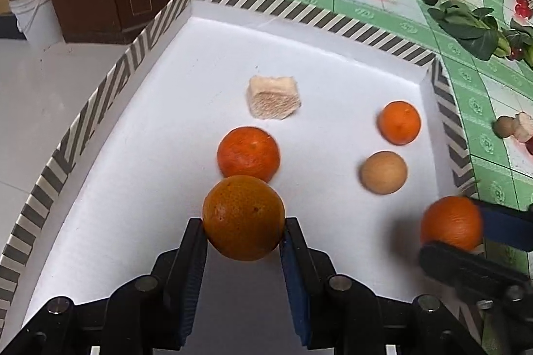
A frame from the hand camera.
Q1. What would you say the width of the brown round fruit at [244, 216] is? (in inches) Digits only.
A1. 1.2

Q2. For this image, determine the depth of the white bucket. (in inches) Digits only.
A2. 46.8

